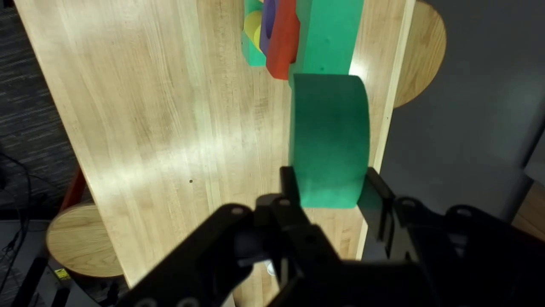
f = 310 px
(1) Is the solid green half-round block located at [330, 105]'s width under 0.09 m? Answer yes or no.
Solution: yes
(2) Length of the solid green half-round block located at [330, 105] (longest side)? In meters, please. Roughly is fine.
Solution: 0.07
